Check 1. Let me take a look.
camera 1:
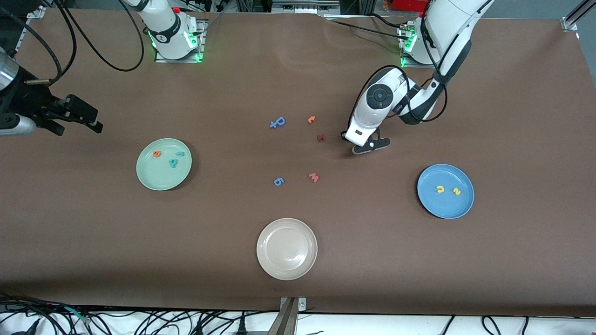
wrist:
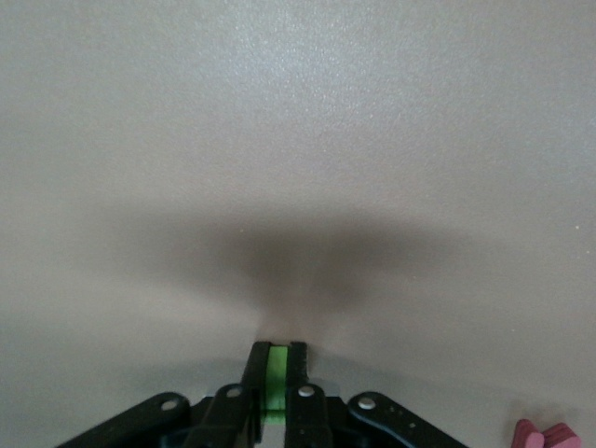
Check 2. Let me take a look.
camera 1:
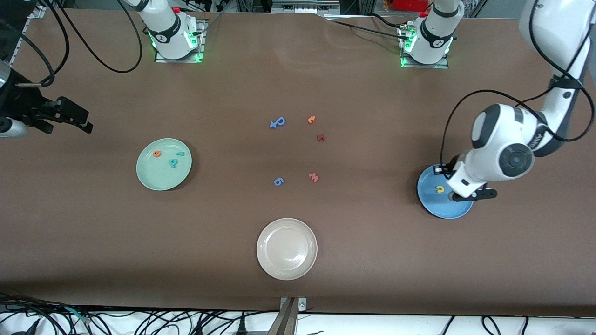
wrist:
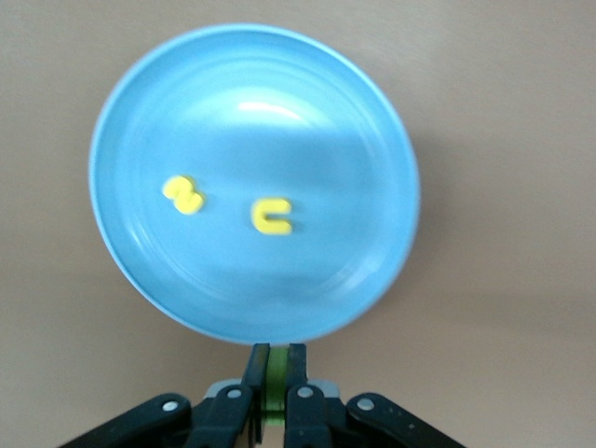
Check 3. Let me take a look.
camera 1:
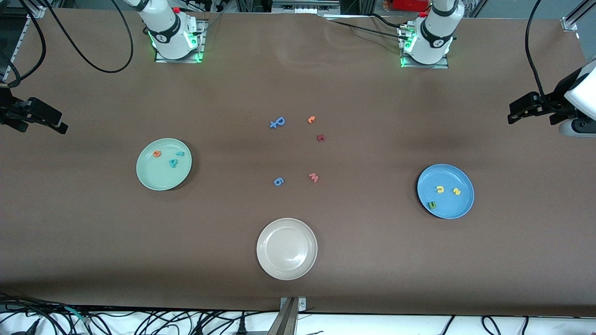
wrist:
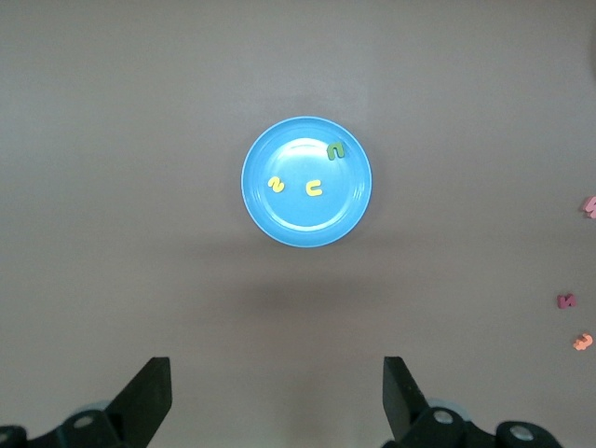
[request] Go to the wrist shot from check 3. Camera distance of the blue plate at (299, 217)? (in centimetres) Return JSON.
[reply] {"result_cm": 57.3}
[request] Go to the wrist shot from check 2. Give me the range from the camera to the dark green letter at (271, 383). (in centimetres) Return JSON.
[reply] {"result_cm": 13.3}
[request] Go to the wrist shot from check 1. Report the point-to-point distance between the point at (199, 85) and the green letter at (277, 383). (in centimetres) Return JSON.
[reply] {"result_cm": 11.9}
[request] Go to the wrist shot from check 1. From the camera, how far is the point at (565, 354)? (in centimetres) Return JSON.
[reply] {"result_cm": 16.0}
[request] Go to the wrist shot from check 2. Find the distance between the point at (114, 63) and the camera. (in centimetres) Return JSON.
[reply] {"result_cm": 21.6}
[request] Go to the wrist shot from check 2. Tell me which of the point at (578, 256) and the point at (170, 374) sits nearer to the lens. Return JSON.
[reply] {"result": "point at (578, 256)"}
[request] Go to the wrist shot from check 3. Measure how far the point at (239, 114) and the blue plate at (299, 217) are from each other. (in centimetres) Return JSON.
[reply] {"result_cm": 18.5}
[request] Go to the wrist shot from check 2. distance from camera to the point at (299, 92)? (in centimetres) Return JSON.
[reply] {"result_cm": 20.9}
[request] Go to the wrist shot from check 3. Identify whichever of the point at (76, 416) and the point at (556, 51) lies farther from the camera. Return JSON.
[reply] {"result": "point at (556, 51)"}
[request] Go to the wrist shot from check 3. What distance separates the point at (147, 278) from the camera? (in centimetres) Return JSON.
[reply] {"result_cm": 60.2}
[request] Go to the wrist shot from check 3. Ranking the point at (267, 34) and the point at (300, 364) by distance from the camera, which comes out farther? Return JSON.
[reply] {"result": "point at (300, 364)"}
